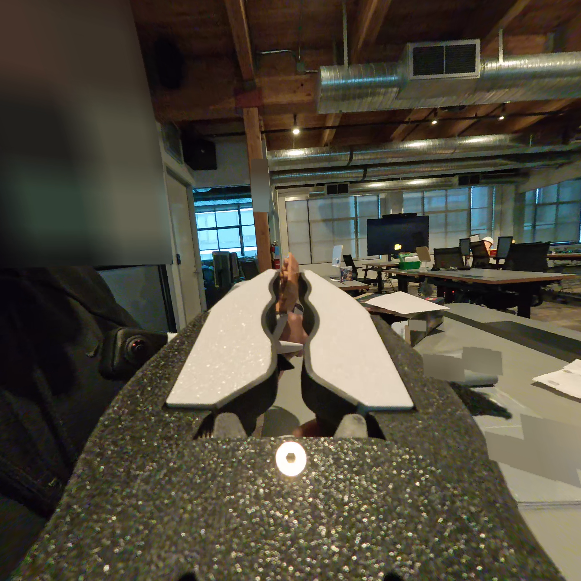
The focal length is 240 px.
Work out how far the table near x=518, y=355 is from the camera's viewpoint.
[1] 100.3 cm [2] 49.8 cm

[2] 49.8 cm

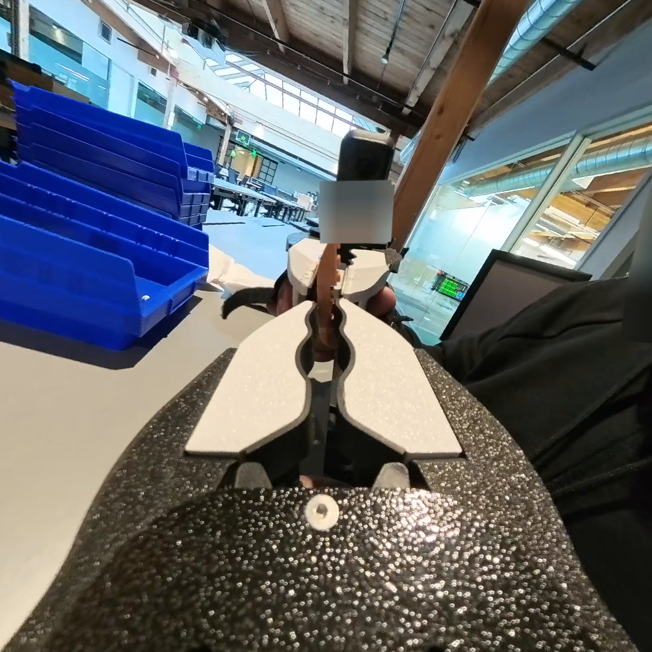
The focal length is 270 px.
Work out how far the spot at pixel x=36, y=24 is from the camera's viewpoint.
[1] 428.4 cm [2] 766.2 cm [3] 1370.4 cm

[1] 428.4 cm

